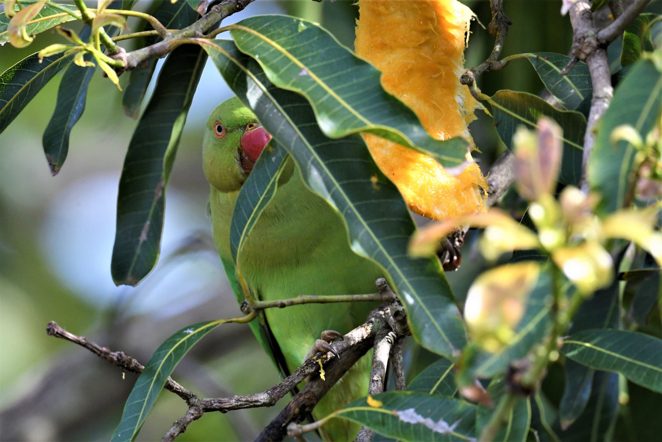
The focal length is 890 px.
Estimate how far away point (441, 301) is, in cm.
34.5
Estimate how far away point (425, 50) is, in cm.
47.5
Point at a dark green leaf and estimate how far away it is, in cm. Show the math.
Position in the image: (350, 198)
Endpoints: (228, 42), (464, 342)
Span in the image = sqrt((464 - 228)^2 + (342 - 42)^2) = 382 px
Actual span ≈ 15.5 cm
Distance = focal length * actual span / span in the image = 890 * 15.5 / 382 = 36.1 cm
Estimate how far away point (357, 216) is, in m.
0.36
